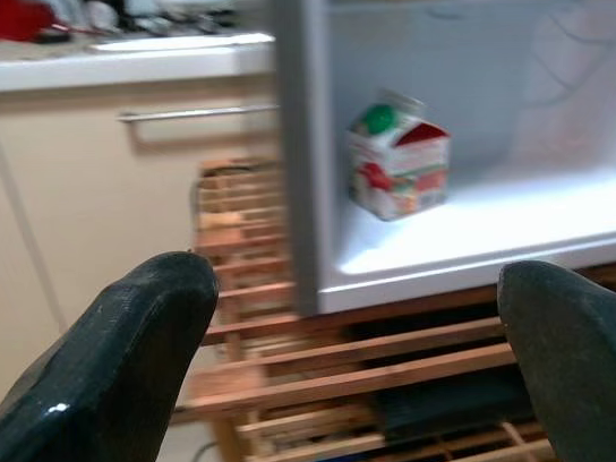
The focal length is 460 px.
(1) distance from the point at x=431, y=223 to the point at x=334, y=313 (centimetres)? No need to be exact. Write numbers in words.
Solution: thirteen centimetres
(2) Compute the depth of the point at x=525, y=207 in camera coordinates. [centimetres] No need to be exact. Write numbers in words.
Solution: forty-five centimetres
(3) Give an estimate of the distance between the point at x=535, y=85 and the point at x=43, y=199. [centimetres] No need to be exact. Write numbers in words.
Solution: seventy-three centimetres
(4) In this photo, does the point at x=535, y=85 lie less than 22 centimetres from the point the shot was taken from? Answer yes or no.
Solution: no
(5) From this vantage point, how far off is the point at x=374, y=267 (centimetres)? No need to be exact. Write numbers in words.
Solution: thirty-seven centimetres
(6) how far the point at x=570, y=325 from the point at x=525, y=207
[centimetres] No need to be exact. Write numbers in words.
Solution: forty-one centimetres
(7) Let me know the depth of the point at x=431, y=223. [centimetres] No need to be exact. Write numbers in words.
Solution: forty-three centimetres
